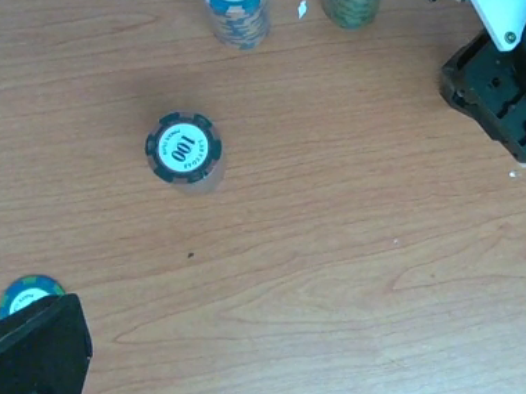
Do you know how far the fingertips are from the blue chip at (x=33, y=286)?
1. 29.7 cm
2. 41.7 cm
1
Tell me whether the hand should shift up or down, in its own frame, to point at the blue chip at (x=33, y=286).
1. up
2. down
2
